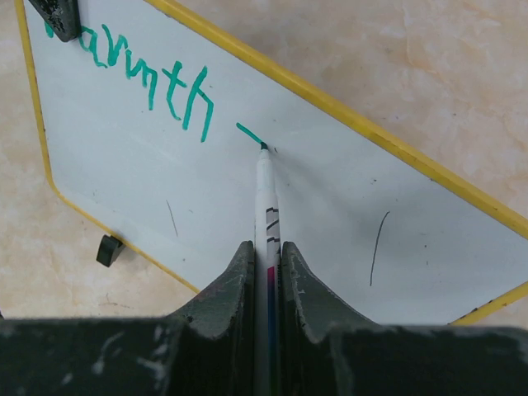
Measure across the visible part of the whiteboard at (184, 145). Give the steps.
Real size ~ 29.9 cm
Edge pixels: (24, 47), (462, 316)
Size in the image = sqrt((462 - 24)**2 + (316 - 47)**2) = 514 px
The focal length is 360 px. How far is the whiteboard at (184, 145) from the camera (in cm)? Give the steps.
Distance = focal length * real size / size in the image = 360 * 29.9 / 514 = 20.9 cm
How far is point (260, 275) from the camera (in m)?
0.111
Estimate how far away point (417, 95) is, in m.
0.337
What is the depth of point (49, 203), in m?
0.332
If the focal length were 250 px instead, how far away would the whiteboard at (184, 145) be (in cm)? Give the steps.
Distance = focal length * real size / size in the image = 250 * 29.9 / 514 = 14.5 cm
